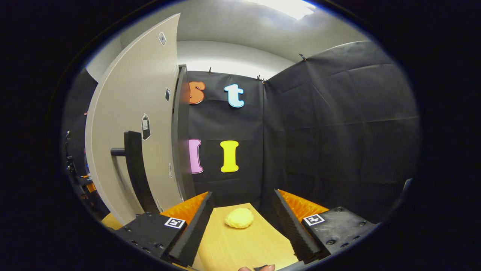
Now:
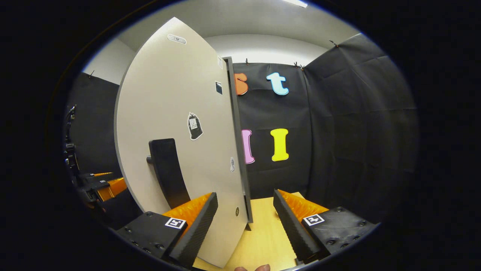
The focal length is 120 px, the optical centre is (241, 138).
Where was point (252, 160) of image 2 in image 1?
[200, 170]
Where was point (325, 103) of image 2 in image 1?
[279, 117]
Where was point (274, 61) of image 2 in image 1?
[237, 73]
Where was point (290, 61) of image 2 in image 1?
[253, 73]
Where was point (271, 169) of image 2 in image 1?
[220, 179]
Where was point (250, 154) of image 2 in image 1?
[198, 163]
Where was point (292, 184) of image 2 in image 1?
[244, 195]
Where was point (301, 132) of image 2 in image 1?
[252, 145]
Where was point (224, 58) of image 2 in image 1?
[179, 66]
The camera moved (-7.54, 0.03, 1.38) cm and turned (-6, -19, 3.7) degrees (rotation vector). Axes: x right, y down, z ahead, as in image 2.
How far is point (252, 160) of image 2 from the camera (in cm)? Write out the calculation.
Match in image 1: (200, 170)
Lens distortion: too large to triangulate
Depth by eye ≈ 87.1 cm
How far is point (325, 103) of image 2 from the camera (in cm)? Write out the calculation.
Match in image 1: (279, 117)
Lens distortion: too large to triangulate
Depth by eye ≈ 65.3 cm
